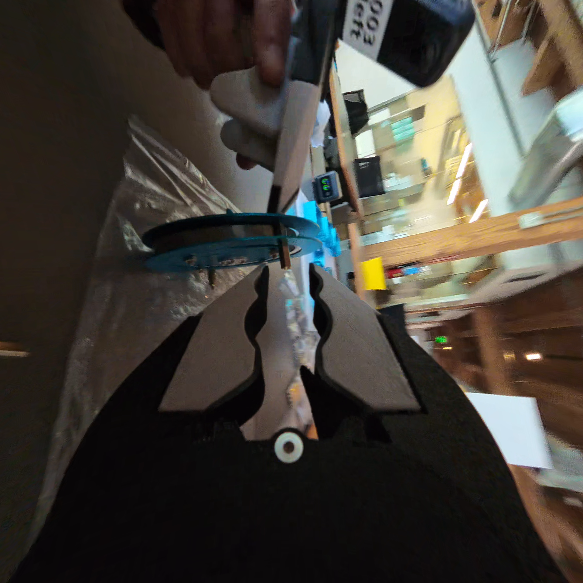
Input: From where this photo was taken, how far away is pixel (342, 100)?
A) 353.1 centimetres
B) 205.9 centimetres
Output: B)
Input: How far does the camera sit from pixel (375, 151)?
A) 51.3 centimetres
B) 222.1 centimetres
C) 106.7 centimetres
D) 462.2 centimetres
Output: D)
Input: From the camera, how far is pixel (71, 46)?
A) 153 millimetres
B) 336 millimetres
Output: A)
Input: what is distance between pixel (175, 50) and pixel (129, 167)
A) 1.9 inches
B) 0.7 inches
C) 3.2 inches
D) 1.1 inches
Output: C)
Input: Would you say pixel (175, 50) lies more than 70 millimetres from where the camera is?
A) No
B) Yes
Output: B)
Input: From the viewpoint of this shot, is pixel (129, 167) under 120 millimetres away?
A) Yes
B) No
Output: B)
